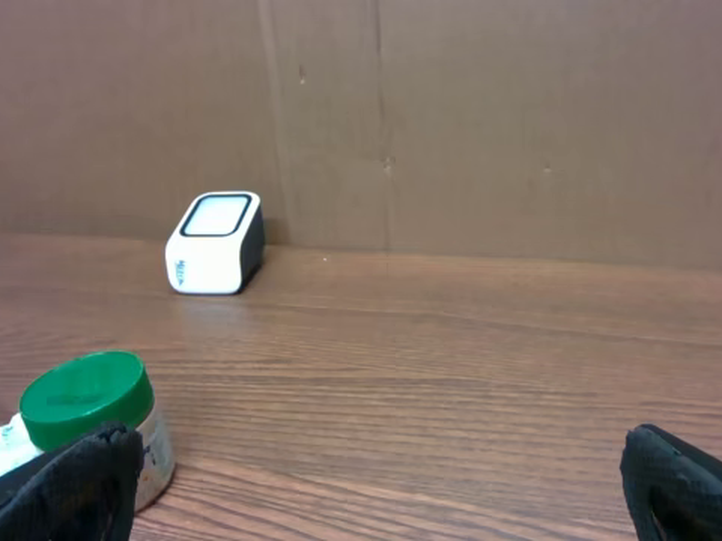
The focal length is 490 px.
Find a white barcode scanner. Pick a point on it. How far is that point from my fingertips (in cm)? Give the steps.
Where the fingertips would meet: at (390, 447), depth ≈ 9.5 cm
White barcode scanner: at (217, 242), depth ≈ 54.9 cm
Ahead = object depth - fingertip depth = 54.9 - 9.5 = 45.4 cm
Right of the fingertips ≈ -19.6 cm
Down from the fingertips ≈ -6.4 cm
Total distance = √(ahead² + right² + down²) = √(45.4² + (-19.6)² + (-6.4)²) = 49.9 cm
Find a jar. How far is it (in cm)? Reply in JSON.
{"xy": [92, 391], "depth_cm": 27.9}
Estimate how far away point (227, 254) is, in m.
0.544
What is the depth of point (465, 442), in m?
0.342
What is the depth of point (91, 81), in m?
0.681
